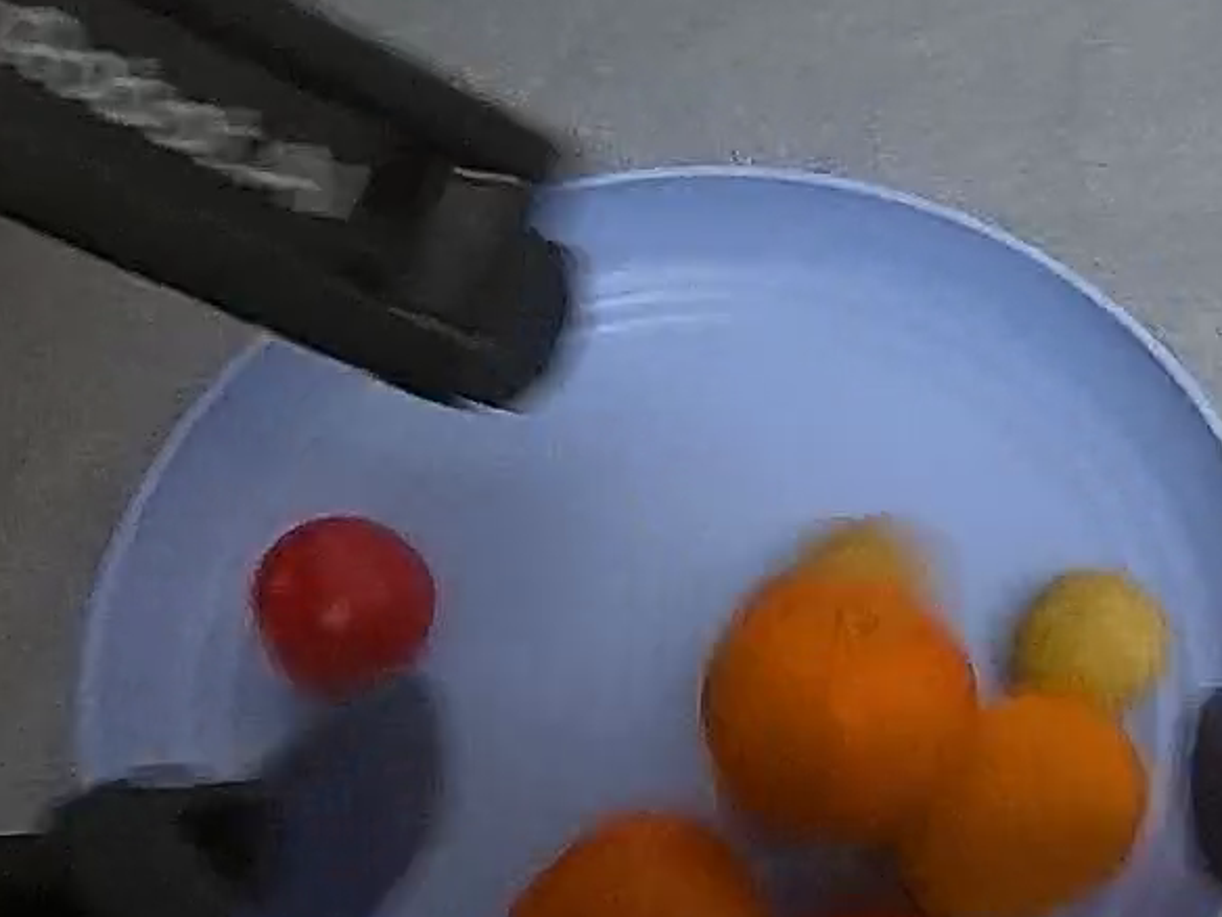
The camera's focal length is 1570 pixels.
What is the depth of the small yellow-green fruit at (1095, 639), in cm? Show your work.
True size ≈ 2.4 cm
Endpoints: (1021, 620), (1167, 658)
Size in the image = √((1167 - 1021)² + (658 - 620)²) = 151 px
Depth = focal length · true size / size in the image = 1570 · 2.4 / 151 = 25.0 cm
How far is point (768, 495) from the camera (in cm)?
27.2
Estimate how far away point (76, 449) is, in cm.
29.2
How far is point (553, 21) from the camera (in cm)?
37.2
